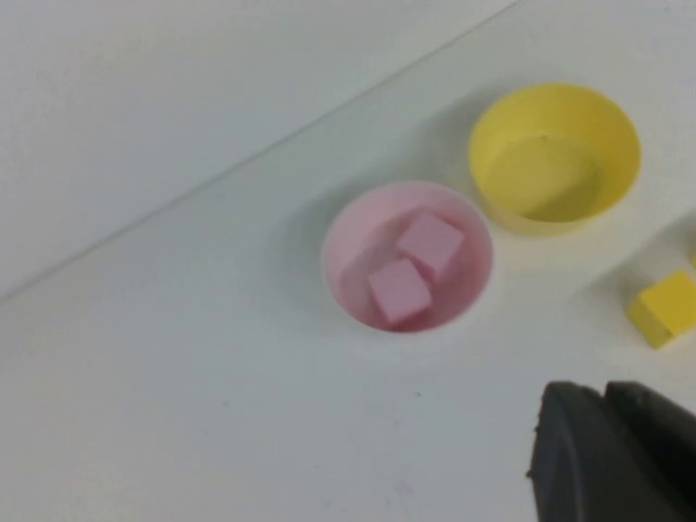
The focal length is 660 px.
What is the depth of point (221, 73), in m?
0.48
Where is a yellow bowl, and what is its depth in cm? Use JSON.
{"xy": [555, 151], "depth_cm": 54.1}
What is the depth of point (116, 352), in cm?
49.5
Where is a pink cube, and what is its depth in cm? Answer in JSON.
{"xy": [399, 290], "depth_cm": 47.7}
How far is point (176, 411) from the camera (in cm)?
47.1
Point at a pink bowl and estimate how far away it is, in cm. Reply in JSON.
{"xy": [361, 238], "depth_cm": 51.2}
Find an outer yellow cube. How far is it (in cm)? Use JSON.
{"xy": [663, 312], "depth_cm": 44.7}
